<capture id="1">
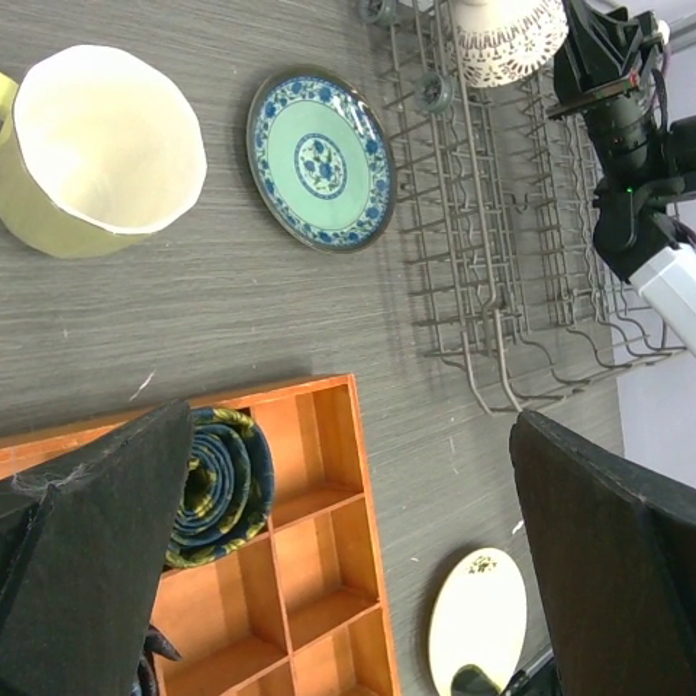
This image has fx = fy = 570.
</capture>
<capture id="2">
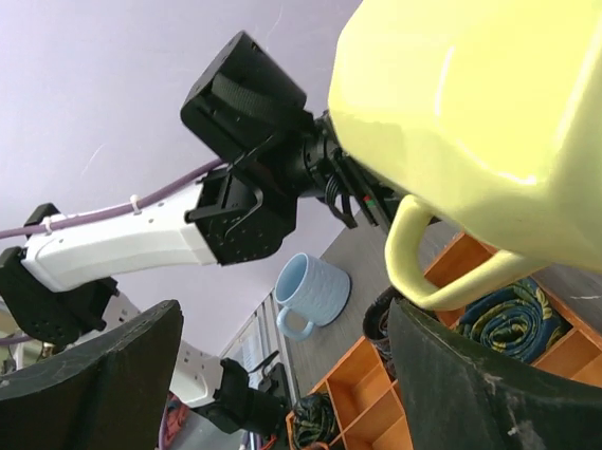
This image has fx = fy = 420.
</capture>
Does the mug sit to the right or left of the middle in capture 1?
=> Left.
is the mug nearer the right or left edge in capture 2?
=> Right.
